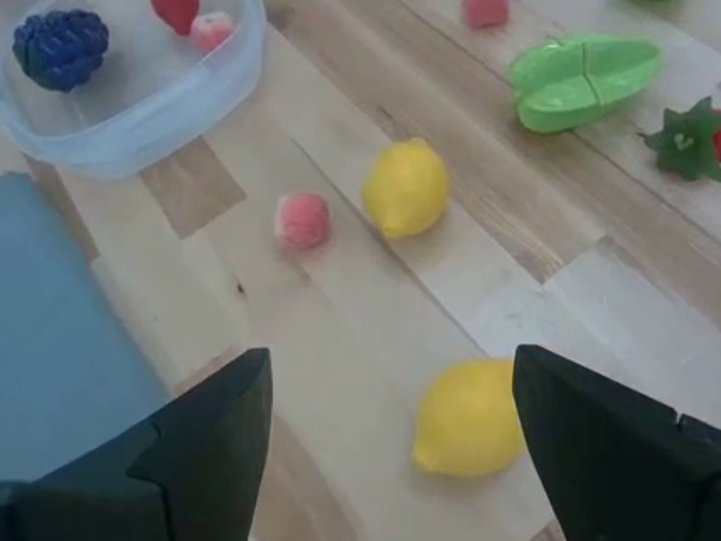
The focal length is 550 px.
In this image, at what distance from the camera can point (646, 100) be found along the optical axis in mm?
309

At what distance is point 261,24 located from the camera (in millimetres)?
333

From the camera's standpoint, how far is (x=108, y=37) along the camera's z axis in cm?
39.7

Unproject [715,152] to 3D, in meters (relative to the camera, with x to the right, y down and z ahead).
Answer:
(0.167, -0.056, 0.263)

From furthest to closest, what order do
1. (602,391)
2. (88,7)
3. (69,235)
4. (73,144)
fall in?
(88,7), (69,235), (73,144), (602,391)

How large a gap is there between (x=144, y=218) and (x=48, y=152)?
0.203 feet

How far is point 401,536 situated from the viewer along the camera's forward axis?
0.229m

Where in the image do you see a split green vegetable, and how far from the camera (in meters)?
(582, 81), 0.280 meters

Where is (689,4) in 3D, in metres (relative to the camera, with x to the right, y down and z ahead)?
(0.198, -0.160, 0.335)

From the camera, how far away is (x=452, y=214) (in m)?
0.295

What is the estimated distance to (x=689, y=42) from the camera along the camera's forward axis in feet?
1.056

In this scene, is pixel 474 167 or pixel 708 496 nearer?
pixel 708 496

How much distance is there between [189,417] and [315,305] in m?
0.209

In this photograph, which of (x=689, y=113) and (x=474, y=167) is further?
(x=474, y=167)

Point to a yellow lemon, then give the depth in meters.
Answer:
[470, 413], 0.214 meters

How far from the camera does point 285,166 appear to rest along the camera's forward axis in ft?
1.070

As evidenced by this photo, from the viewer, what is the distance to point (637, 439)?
69mm

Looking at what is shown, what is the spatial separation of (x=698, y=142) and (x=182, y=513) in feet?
0.928

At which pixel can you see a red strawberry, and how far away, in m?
(176, 0), 0.364 m

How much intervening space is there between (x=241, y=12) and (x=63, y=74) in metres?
0.124
